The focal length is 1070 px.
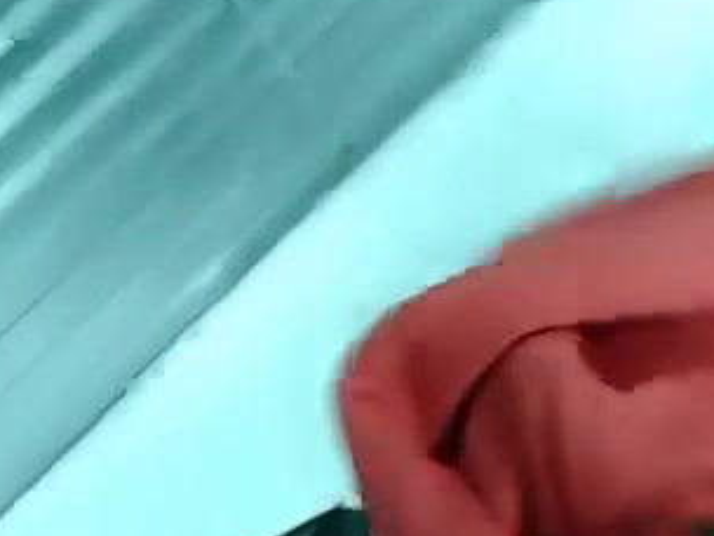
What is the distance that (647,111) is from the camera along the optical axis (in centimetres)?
35.9

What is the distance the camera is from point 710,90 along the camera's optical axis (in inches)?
13.82

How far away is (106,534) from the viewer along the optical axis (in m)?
0.36

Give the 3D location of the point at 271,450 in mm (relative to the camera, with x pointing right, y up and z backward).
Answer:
(-29, -60, -352)

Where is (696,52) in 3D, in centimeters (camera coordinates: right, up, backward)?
(11.2, 7.0, -35.6)

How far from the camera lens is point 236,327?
1.224ft

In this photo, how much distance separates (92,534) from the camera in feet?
1.18

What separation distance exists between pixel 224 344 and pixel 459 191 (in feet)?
0.32

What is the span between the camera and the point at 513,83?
37.7cm

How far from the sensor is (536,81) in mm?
375

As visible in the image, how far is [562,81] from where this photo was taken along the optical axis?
37.2 centimetres

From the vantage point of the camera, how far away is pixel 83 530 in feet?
1.18

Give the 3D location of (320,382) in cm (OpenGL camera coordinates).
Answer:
(-1.2, -3.8, -35.6)
